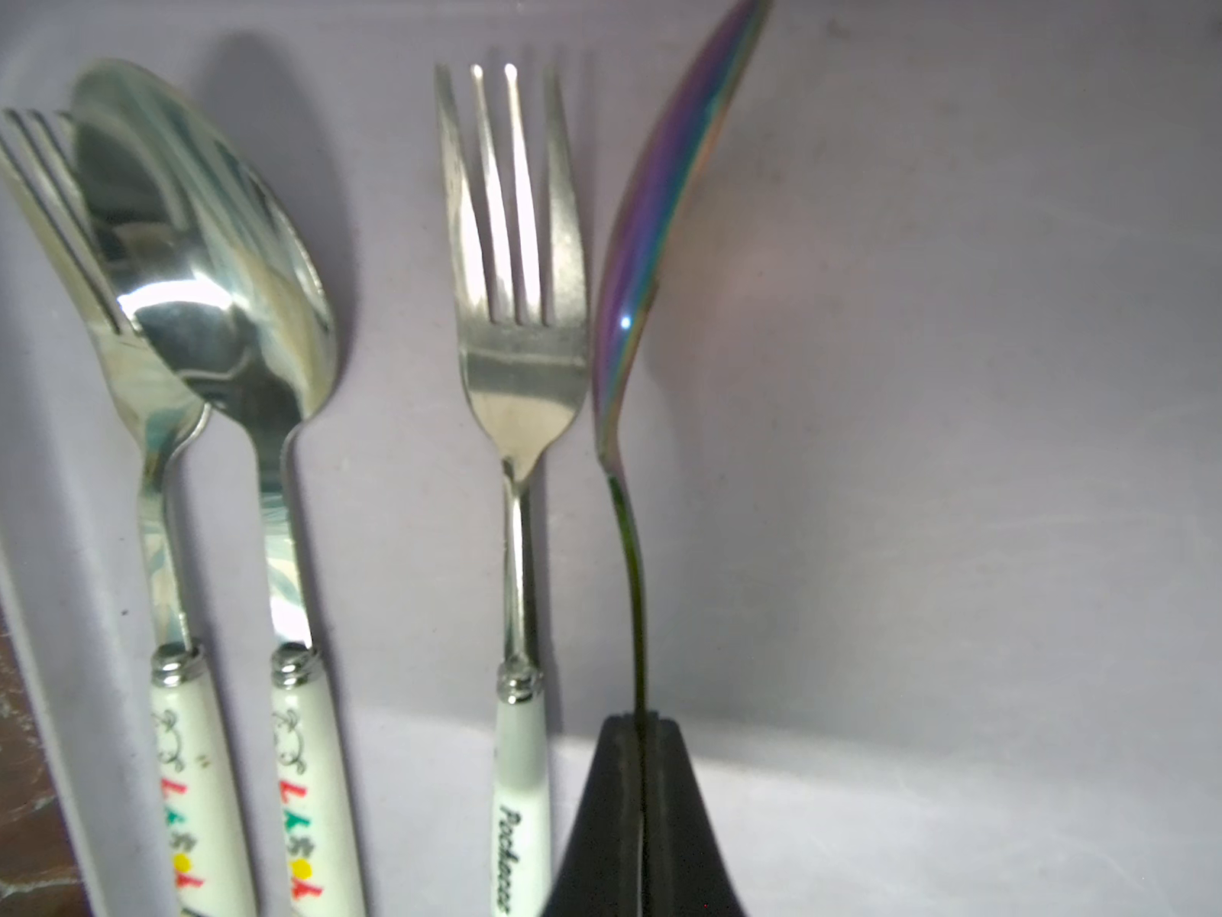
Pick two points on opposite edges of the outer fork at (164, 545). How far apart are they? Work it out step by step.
True size ≈ 15.7 cm
Edge pixels: (57, 136), (251, 878)
Size in pixels = sqrt((251 - 57)^2 + (878 - 136)^2) = 767 px
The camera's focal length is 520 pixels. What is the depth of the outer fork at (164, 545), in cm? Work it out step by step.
Distance from the camera = focal length * true size / size in pixels = 520 * 15.7 / 767 = 10.6 cm
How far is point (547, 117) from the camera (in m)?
0.081
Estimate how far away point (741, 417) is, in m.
0.089
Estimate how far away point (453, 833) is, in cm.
12.1
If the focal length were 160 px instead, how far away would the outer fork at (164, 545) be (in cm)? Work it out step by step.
Distance from the camera = focal length * true size / size in pixels = 160 * 15.7 / 767 = 3.3 cm
